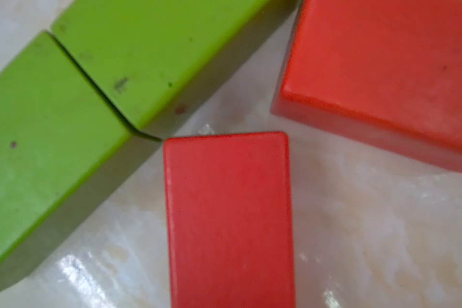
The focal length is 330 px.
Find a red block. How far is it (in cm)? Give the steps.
Location: (233, 306)
Edge pixels: (170, 273), (293, 268)
Size in pixels = sqrt((293 - 170)^2 + (273 - 268)^2) = 123 px
Physical size: about 2.8 cm
Distance = focal length * physical size / size in pixels = 330 * 2.8 / 123 = 7.5 cm
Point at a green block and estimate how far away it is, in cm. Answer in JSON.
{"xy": [38, 149], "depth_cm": 7.3}
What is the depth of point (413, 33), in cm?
7.1
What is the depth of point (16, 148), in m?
0.073
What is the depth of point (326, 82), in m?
0.072
